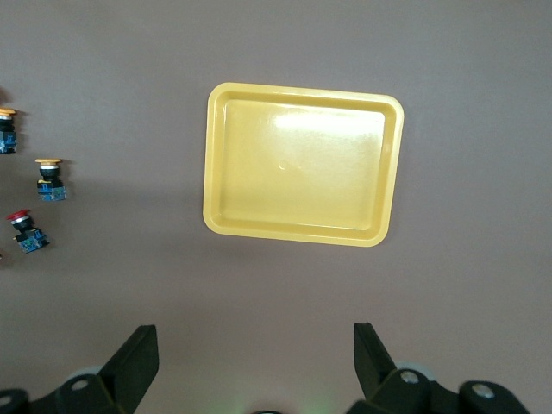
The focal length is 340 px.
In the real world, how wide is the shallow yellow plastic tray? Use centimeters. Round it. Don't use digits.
thirty-three centimetres
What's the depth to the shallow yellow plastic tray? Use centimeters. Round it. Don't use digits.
sixty centimetres
